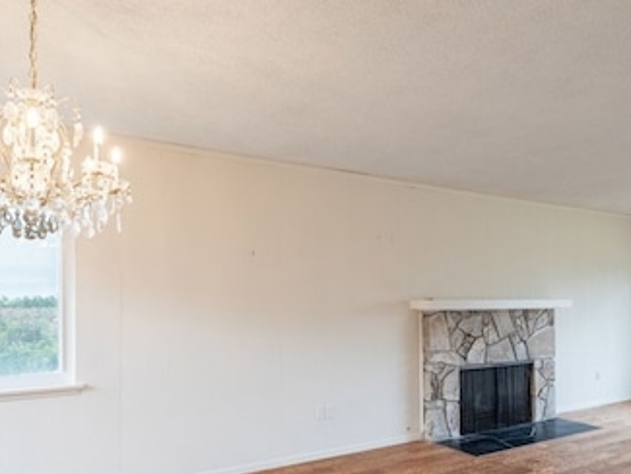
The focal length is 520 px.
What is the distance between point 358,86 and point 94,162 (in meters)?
1.45

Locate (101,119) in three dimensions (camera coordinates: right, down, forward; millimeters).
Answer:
(-1375, -740, 3585)

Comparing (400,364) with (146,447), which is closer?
(146,447)

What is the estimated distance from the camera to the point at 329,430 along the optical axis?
4541mm

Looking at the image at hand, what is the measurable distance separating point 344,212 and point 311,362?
140 centimetres

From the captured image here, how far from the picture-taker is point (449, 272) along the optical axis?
547 centimetres

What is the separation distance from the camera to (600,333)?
21.8ft

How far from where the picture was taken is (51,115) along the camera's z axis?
216 centimetres

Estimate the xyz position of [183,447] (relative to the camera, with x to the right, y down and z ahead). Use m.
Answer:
(-1.00, 1.63, 3.92)

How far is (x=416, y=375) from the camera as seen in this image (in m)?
5.07

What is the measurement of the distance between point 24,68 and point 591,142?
3671 millimetres

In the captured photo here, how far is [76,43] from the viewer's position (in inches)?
101

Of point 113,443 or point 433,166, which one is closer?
point 113,443

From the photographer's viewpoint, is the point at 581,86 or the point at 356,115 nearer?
the point at 581,86

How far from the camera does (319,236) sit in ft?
15.5

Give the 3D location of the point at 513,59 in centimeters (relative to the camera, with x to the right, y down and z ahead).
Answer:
(98, -86, 260)

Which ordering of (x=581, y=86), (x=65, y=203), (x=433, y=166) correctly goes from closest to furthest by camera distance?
(x=65, y=203)
(x=581, y=86)
(x=433, y=166)

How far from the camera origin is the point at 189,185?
13.7ft

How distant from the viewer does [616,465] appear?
4080 mm

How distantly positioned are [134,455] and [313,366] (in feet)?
5.21

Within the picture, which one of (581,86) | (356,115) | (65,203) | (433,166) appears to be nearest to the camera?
(65,203)

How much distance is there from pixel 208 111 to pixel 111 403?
7.04 feet

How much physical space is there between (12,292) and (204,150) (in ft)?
5.53
